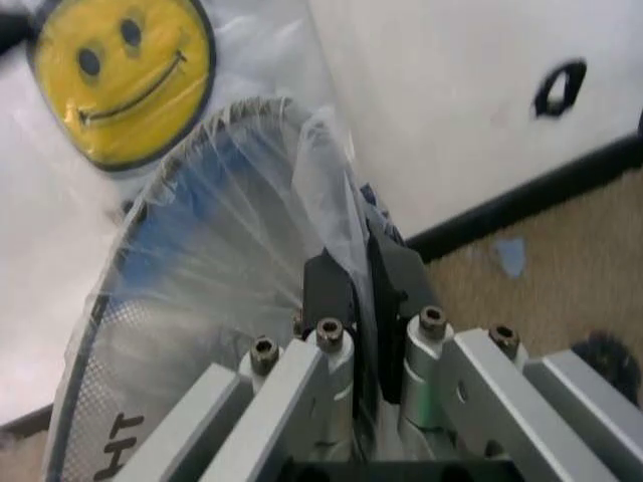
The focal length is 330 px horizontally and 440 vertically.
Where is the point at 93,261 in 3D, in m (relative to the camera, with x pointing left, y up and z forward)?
(0.322, -0.021, 0.461)

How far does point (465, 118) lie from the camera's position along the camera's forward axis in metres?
0.399

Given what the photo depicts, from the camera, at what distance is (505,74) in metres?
0.375

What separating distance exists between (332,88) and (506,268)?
316 millimetres

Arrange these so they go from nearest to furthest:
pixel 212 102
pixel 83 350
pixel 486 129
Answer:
pixel 83 350, pixel 212 102, pixel 486 129

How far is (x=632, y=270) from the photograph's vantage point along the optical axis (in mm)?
388

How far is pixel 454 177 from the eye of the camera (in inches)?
17.53

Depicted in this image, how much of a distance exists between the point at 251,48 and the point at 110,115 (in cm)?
13.6

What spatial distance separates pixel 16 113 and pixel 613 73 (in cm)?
65.9

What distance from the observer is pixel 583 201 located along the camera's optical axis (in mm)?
453

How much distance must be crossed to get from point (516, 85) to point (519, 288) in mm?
198

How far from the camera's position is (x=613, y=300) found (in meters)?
0.381

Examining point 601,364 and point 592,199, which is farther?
point 592,199

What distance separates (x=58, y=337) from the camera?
1.790 feet

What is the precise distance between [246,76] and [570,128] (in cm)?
41.9

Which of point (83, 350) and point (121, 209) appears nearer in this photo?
point (83, 350)

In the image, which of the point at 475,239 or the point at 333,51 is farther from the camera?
the point at 475,239

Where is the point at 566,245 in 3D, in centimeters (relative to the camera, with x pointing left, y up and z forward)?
(-33.7, -0.3, 43.5)

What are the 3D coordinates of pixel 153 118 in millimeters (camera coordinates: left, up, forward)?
(154, 87, 301)

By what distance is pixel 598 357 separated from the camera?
1.183ft

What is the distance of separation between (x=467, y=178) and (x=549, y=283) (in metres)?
0.147

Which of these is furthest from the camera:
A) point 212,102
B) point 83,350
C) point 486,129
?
point 486,129

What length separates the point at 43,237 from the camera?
0.431m
